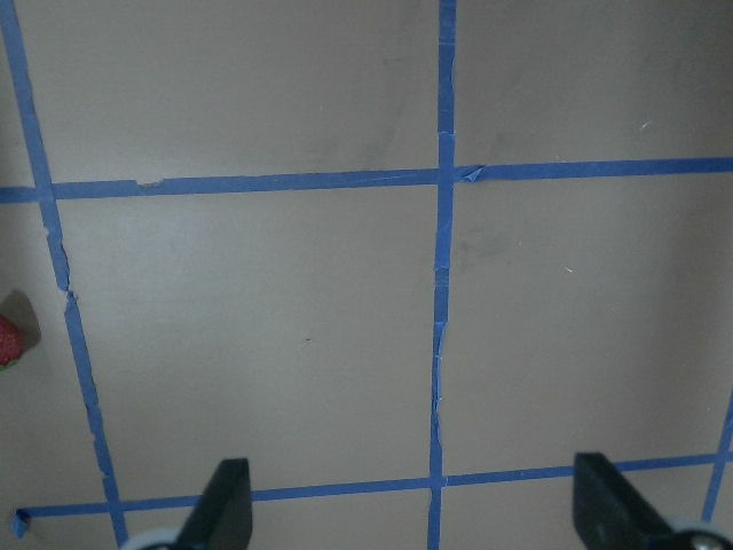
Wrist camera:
Lining my fingers up with the strawberry takes a sideways move of 23.3cm left.
The strawberry lies ahead of the gripper tips, along the gripper axis, by 16.3cm.
